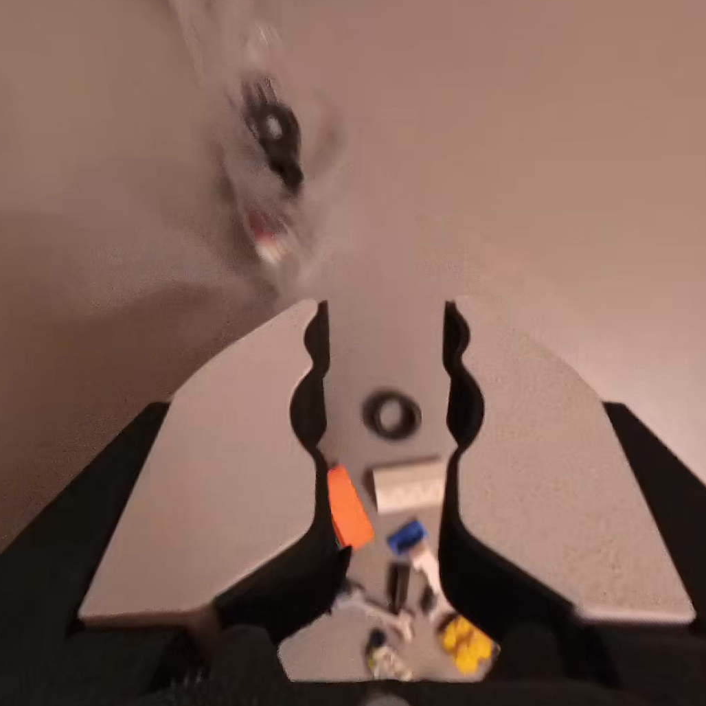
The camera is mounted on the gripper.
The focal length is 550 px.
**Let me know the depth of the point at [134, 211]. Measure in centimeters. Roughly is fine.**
24 centimeters.

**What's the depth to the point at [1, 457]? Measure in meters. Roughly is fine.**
0.24 meters.

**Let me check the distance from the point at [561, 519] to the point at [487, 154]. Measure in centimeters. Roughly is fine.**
20 centimeters.

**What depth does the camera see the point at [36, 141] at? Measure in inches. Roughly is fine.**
10 inches.

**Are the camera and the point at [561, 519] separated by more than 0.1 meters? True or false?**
False.

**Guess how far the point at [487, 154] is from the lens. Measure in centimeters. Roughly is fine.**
24 centimeters.

